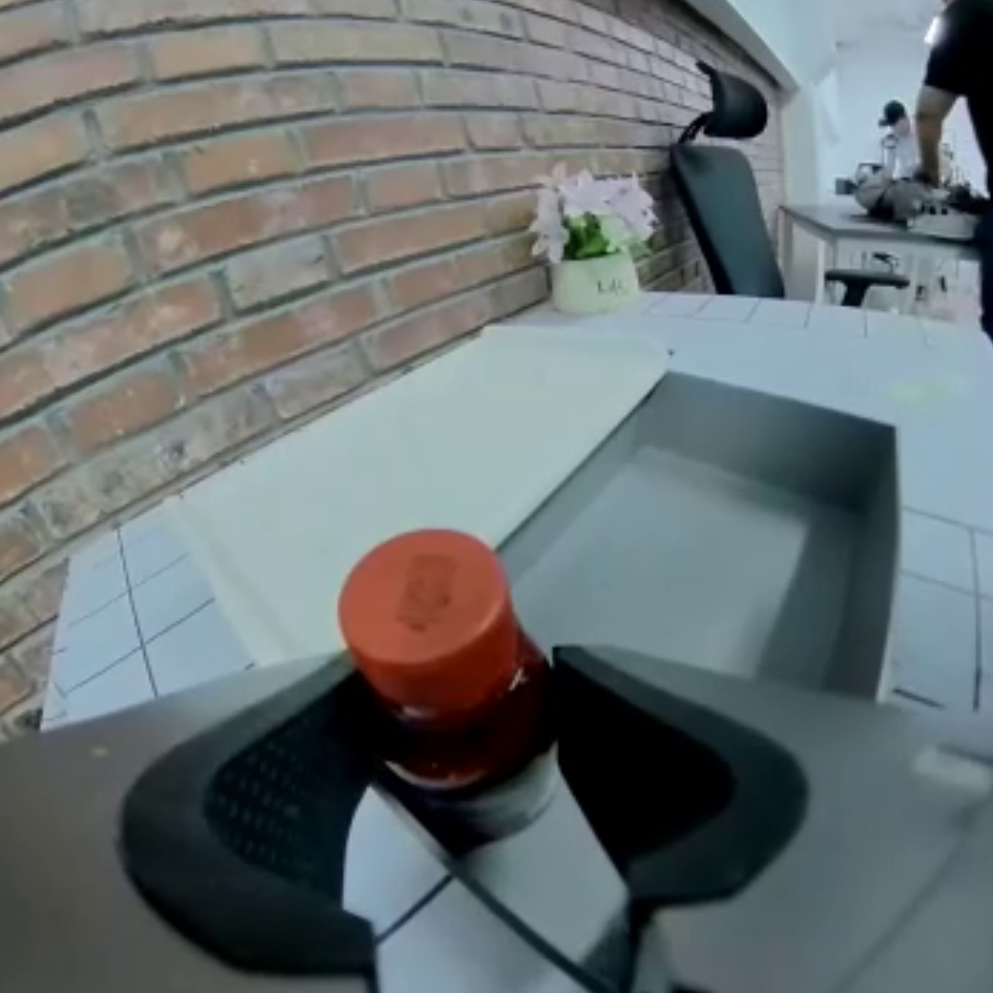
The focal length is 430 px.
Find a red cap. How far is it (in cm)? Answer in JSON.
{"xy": [427, 605], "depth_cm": 6.7}
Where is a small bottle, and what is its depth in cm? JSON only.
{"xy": [447, 662], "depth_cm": 6.0}
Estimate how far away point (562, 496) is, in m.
0.198
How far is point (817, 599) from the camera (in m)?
0.149
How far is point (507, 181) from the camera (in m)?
0.572
